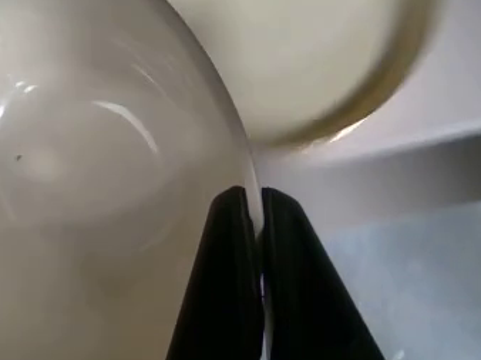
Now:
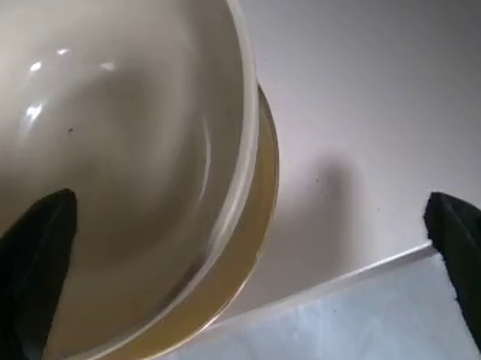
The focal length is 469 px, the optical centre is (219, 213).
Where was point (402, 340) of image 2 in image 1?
[437, 281]
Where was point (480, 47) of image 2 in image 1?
out of view
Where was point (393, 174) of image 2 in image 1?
out of view
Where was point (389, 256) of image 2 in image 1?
out of view
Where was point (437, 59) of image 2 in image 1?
out of view
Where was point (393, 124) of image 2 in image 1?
out of view
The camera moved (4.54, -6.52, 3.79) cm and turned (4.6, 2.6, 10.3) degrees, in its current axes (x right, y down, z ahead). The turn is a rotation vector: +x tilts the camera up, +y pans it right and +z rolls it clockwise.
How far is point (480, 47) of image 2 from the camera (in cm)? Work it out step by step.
Same point in image 1: out of view, so can't triangulate
Depth ≈ 18.1 cm
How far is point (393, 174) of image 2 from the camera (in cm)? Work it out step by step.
Same point in image 1: out of view, so can't triangulate
Depth ≈ 18.4 cm
